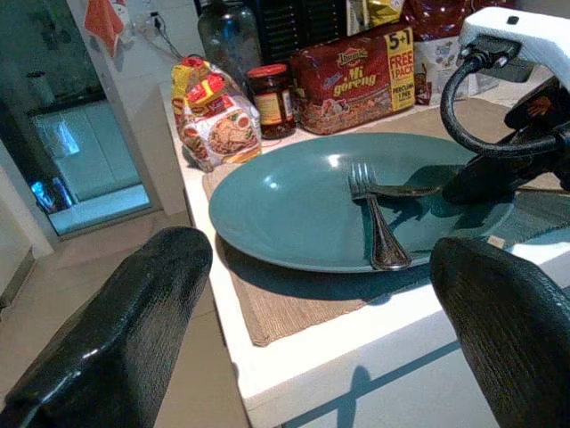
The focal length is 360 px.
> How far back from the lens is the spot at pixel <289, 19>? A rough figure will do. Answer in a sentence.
I'd estimate 26 inches.
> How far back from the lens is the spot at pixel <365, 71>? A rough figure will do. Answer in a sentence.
I'd estimate 20 inches.
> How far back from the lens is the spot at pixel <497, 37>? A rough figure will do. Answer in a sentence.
I'd estimate 7 inches.
